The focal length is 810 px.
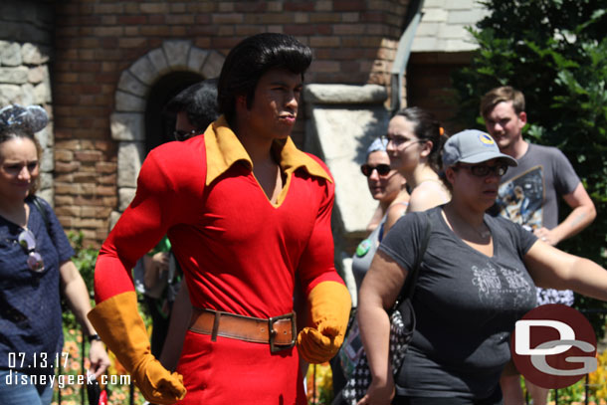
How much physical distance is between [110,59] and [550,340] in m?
6.25

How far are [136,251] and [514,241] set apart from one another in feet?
4.93

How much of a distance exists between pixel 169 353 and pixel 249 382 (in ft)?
1.80

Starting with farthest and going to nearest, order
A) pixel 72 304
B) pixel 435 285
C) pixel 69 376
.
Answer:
pixel 69 376 → pixel 72 304 → pixel 435 285

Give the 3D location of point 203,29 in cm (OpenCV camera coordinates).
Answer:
(-100, -173, 806)

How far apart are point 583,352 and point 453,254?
0.77 metres

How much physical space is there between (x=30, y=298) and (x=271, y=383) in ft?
4.64

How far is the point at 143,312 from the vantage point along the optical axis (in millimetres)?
7309

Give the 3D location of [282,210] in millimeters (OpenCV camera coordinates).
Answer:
(-67, 25, 2512)

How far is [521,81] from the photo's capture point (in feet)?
20.8

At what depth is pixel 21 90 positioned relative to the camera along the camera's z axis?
7941 millimetres

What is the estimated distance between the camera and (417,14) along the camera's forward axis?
8.35 meters

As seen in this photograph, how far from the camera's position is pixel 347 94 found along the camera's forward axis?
25.3 ft

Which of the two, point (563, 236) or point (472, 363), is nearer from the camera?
point (472, 363)

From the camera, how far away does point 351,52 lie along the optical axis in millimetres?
7793

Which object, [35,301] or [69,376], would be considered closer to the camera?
[35,301]

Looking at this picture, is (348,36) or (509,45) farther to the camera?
(348,36)

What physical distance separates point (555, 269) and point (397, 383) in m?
0.74

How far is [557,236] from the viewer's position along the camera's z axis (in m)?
4.58

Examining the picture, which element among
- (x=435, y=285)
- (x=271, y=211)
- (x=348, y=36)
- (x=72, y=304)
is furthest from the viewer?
(x=348, y=36)

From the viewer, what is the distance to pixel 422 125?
4.03 metres

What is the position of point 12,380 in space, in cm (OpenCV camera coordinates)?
(-117, 72, 324)

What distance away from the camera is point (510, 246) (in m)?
3.12
